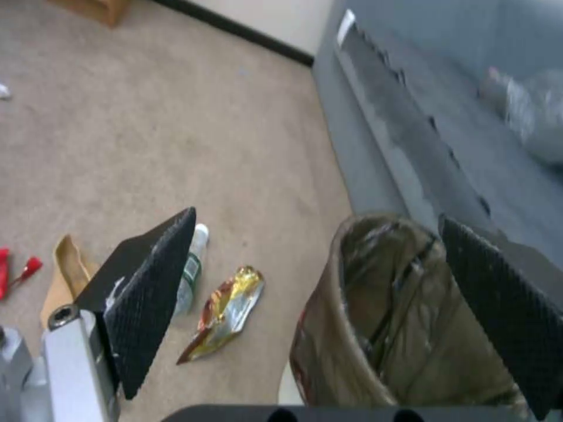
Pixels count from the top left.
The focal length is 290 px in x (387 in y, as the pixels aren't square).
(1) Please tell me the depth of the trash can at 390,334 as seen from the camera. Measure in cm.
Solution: approximately 49.4 cm
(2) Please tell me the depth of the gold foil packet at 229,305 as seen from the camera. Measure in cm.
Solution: approximately 51.3 cm
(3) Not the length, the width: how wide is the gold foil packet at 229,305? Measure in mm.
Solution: approximately 73 mm
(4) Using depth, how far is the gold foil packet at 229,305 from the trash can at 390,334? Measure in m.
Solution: approximately 0.282 m
